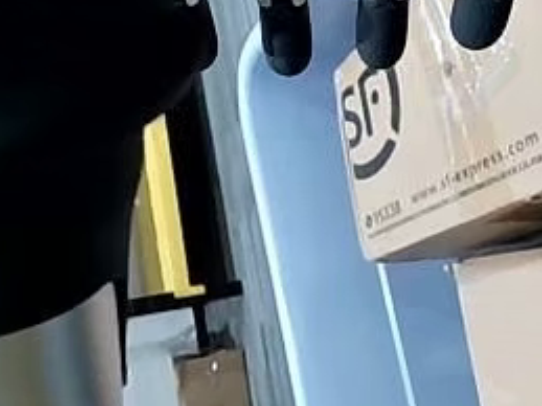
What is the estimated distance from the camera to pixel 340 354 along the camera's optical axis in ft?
1.578

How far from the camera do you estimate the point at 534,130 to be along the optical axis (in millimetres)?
286

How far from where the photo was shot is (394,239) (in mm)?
396

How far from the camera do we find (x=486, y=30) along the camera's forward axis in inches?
6.12

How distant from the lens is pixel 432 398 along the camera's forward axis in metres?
0.477

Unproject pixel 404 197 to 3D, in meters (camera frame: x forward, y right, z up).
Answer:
(0.382, 0.079, 0.003)

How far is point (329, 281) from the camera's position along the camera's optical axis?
1.605ft

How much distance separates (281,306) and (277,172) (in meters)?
0.099

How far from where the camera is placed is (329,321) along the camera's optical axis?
1.589 feet

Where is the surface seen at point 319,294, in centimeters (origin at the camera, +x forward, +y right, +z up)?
(48.6, 3.6, -6.7)

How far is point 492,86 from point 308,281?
0.741 feet

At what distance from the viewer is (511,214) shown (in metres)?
0.327

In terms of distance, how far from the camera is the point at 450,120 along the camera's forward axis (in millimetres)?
338

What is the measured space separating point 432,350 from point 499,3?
37.4cm

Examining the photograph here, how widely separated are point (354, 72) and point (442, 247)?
4.96 inches

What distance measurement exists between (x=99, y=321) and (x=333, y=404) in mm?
423

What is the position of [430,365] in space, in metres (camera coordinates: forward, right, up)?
(0.479, 0.117, -0.118)
